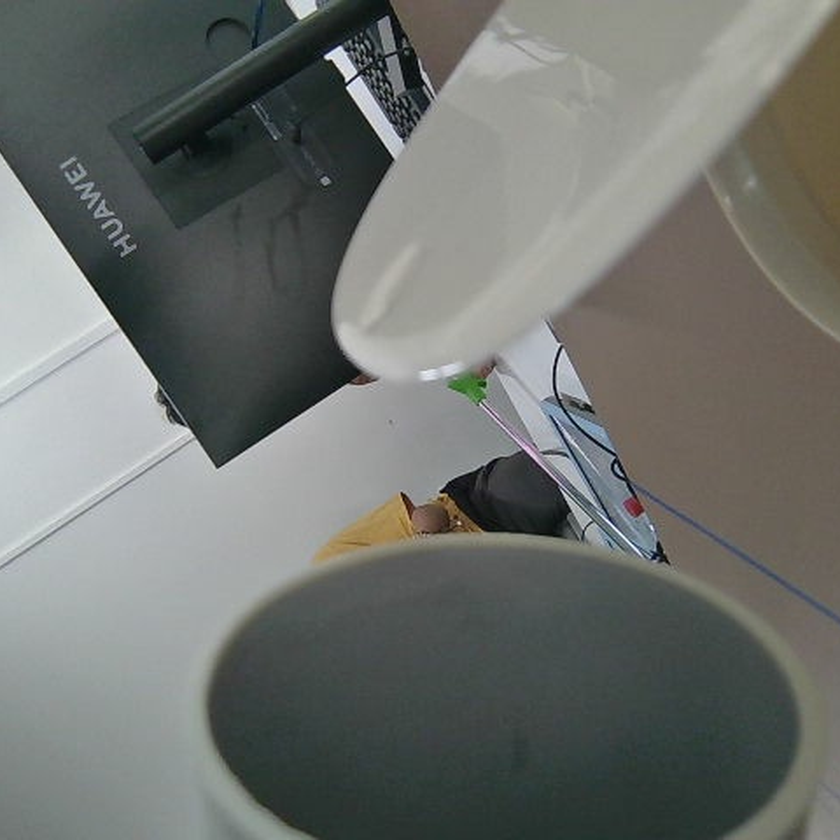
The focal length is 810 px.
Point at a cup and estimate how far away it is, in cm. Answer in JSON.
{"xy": [489, 686], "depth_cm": 15.5}
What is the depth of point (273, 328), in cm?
78.1
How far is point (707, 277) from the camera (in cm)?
49.7
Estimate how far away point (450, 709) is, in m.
0.15
